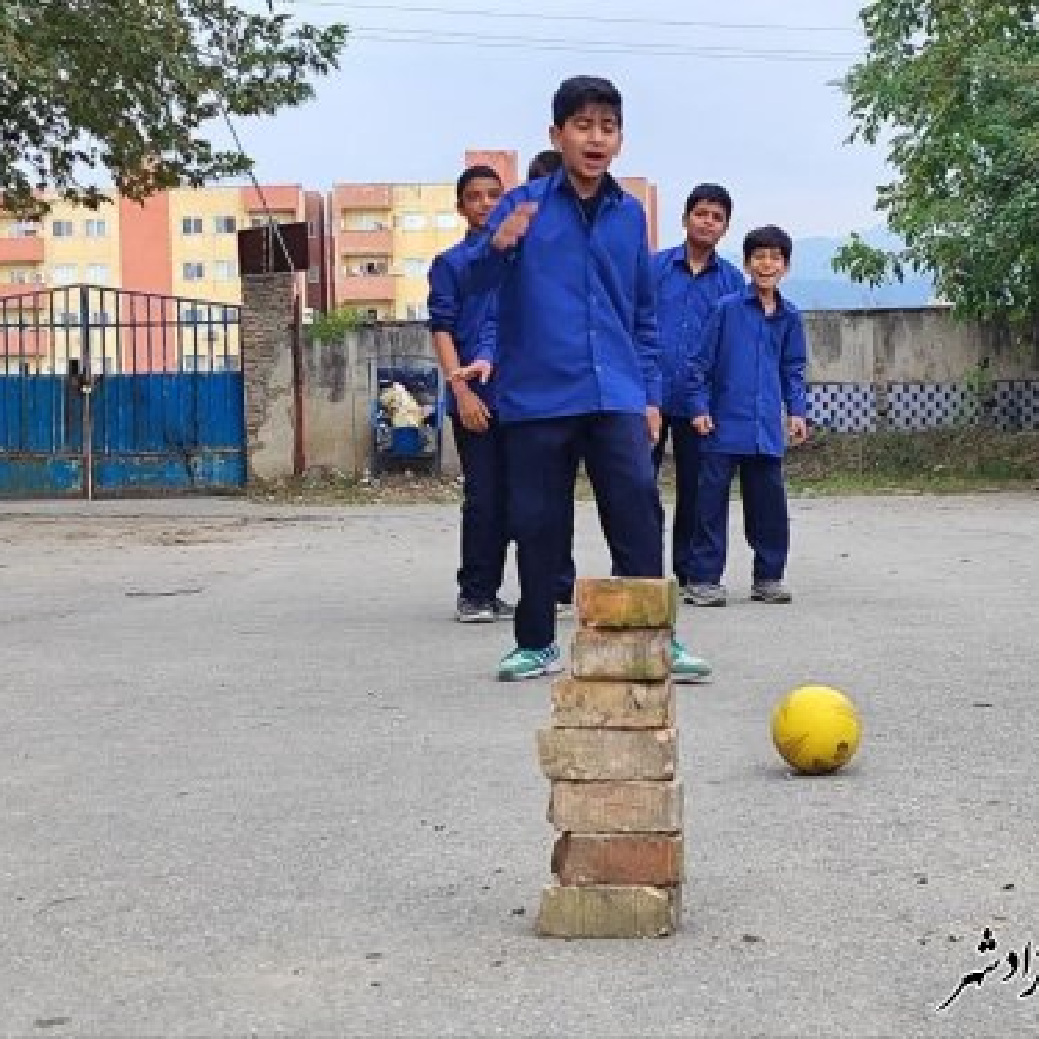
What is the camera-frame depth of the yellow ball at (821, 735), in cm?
473.8
